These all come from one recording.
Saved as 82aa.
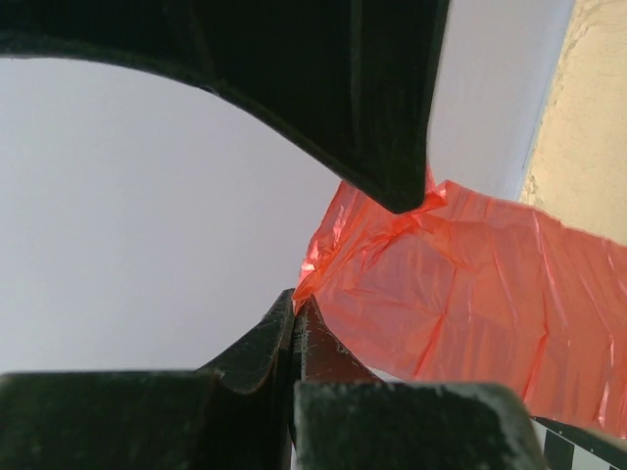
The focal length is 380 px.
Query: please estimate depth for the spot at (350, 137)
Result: 4.2 inches.
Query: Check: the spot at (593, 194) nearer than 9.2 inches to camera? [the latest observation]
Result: No.
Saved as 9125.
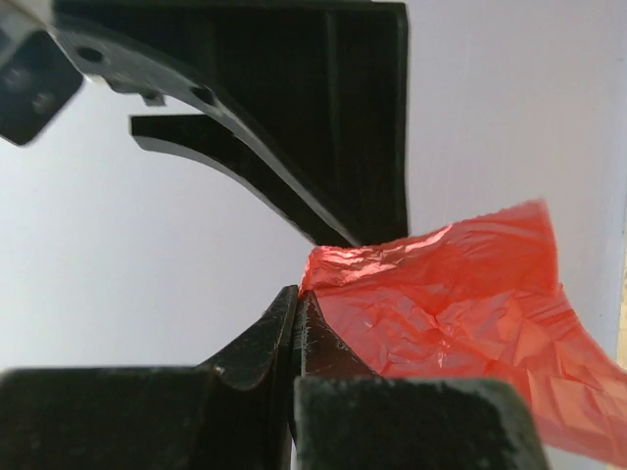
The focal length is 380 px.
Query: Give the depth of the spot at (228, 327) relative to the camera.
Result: 23.1 inches.
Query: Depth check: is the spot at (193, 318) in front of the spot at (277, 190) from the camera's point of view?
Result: No.
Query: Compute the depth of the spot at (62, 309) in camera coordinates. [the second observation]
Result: 23.9 inches.
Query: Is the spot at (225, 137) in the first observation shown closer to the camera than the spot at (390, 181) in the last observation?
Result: No.
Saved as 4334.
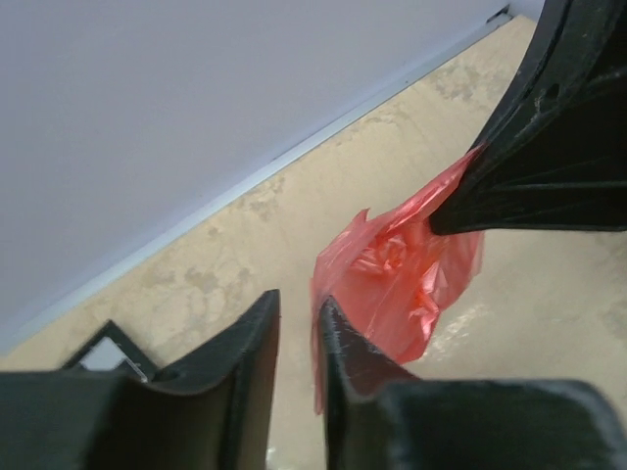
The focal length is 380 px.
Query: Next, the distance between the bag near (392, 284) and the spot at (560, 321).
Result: 13.2 inches.
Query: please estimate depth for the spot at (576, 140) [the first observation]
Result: 17.9 inches.
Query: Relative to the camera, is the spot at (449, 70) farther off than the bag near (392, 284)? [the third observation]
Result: Yes.
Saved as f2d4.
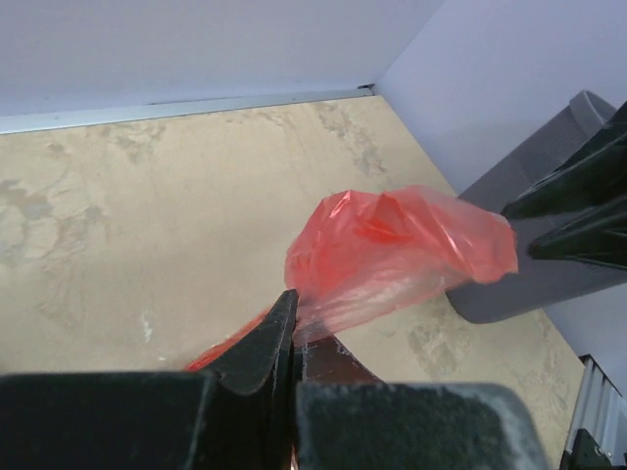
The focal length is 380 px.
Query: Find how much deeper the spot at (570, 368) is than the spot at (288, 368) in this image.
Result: 25.1 inches.
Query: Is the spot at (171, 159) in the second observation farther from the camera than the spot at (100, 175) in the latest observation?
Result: Yes.
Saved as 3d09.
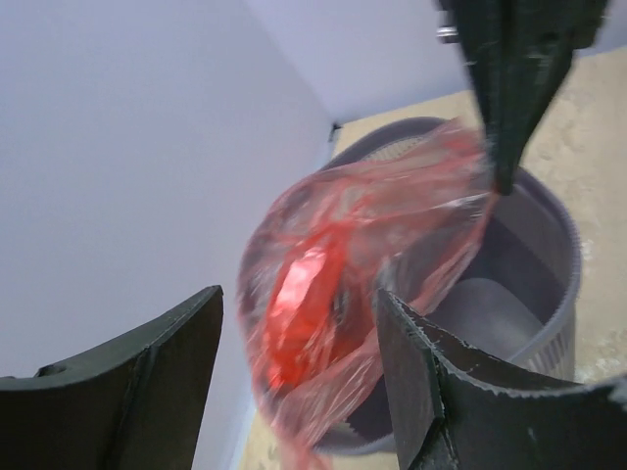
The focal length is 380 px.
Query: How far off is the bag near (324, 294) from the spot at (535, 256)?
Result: 7.4 inches.
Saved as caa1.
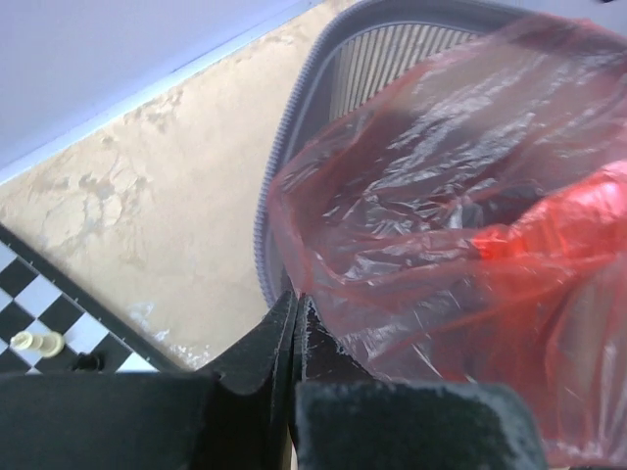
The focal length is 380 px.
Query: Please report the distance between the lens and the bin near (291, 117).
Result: 8.2 inches.
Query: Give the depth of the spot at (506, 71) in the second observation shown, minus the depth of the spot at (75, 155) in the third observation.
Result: 8.3 inches.
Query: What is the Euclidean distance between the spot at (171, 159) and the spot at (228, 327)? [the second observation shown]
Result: 11.2 inches.
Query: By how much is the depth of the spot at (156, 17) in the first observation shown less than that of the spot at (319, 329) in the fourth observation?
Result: 1.2 inches.
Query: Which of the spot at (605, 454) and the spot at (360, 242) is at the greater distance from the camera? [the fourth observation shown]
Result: The spot at (605, 454).
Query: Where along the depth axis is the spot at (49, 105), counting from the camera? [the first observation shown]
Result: 18.8 inches.
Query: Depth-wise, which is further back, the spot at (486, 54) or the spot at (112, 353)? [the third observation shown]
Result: The spot at (486, 54).
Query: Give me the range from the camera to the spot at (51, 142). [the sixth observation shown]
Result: 20.0 inches.
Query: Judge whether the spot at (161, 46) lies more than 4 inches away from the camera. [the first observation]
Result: No.
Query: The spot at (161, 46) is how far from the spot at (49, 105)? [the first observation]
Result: 20.6 inches.
